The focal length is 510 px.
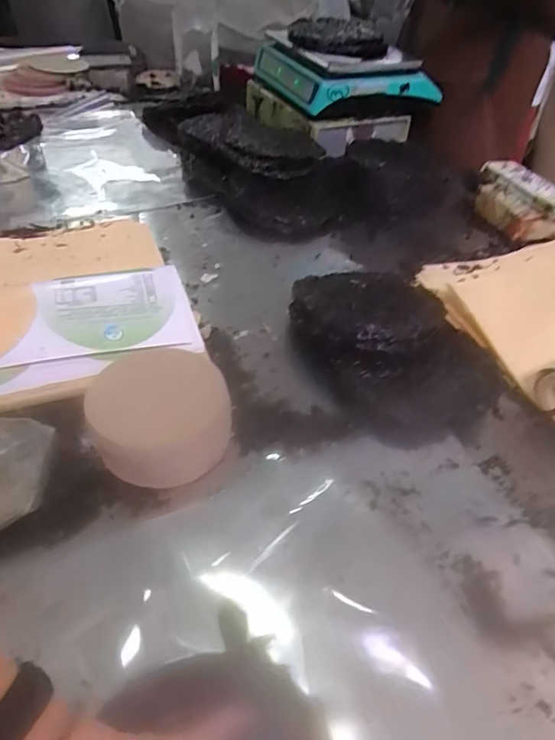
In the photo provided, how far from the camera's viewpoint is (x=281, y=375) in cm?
64.4

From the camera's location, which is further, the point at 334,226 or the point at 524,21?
the point at 524,21

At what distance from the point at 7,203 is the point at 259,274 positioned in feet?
1.832

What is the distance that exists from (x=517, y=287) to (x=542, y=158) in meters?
0.981

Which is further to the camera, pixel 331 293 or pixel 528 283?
pixel 528 283

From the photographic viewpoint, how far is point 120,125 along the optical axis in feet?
3.768

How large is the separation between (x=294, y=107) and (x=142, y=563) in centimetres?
101.4

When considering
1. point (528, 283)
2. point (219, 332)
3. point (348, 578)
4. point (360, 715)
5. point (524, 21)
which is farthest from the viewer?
point (524, 21)

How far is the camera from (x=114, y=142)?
3.708ft

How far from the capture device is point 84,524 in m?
0.481

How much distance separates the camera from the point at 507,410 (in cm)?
62.7

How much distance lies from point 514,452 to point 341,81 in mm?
819

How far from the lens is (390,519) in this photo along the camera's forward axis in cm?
50.7

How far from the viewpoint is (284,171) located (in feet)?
3.062

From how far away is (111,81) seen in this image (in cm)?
130.8

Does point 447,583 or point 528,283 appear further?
point 528,283

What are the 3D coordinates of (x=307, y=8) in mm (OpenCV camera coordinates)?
(87, -1046, 1466)

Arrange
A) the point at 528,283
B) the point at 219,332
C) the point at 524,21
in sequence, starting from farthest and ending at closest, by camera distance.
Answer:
1. the point at 524,21
2. the point at 528,283
3. the point at 219,332

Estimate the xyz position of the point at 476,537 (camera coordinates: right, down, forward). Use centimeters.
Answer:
(19.5, 16.4, 49.5)

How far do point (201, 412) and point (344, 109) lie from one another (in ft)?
2.634

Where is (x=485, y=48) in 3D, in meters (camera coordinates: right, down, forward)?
(0.420, -0.648, 1.020)

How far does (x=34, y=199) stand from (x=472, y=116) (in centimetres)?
94.1

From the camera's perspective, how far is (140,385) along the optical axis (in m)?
0.565
